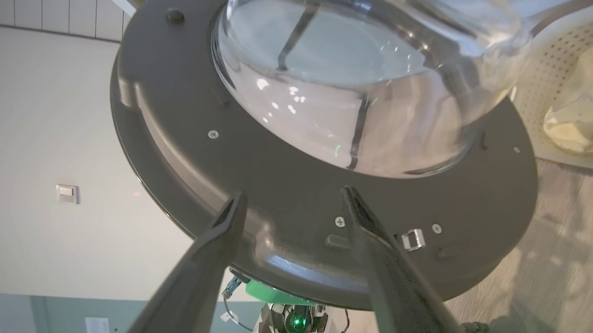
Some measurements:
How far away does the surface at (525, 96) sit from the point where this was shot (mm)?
380
